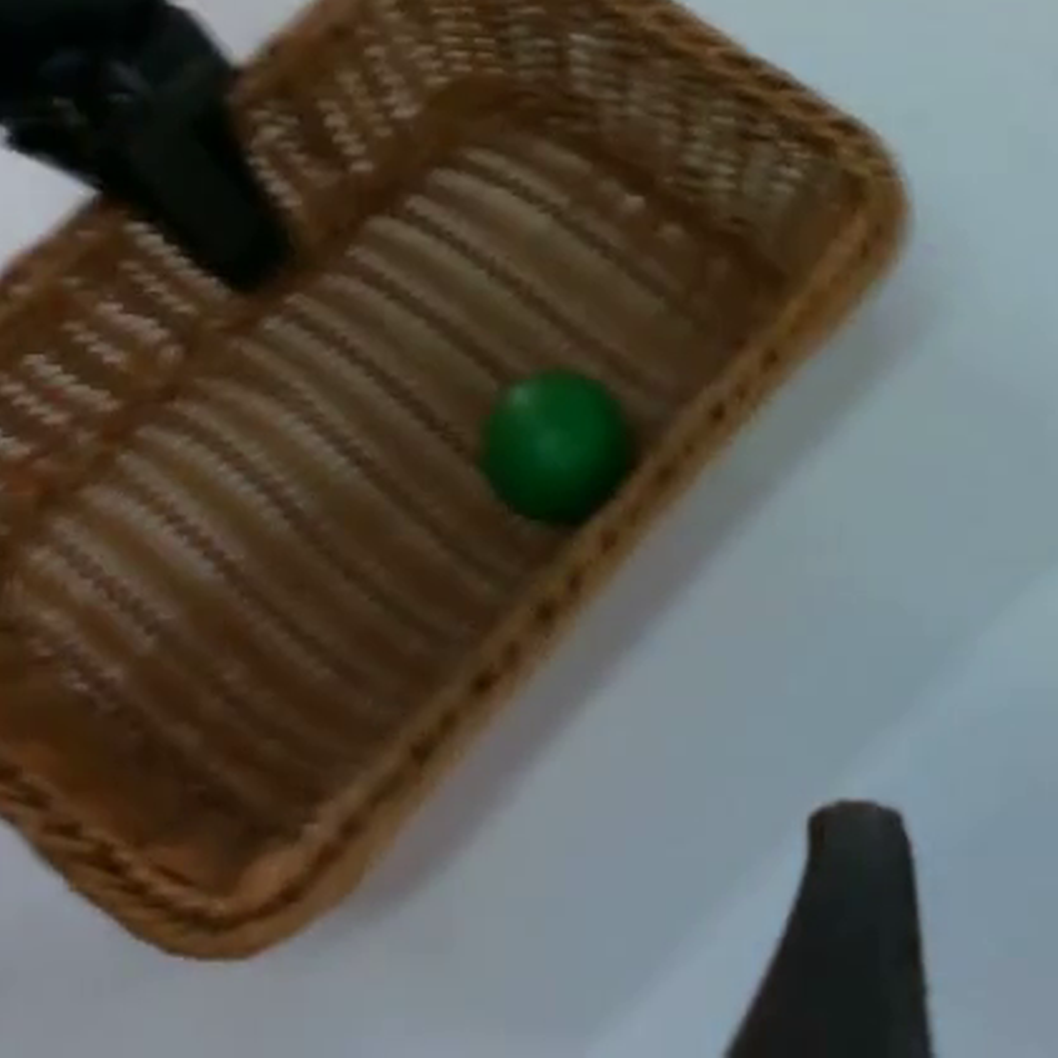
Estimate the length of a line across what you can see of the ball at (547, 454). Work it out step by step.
True size ≈ 5.0 cm
Edges: (502, 500), (609, 393)
Apparent size = √((609 - 502)² + (500 - 393)²) = 151 px
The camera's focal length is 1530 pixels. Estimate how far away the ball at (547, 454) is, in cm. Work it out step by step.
Distance from the camera = focal length × true size / apparent size = 1530 × 5.0 / 151 = 50.7 cm
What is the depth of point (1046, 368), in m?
0.566
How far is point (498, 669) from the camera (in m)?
0.421
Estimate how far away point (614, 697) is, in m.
0.492
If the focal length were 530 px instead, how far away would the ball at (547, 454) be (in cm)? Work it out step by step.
Distance from the camera = focal length × true size / apparent size = 530 × 5.0 / 151 = 17.5 cm
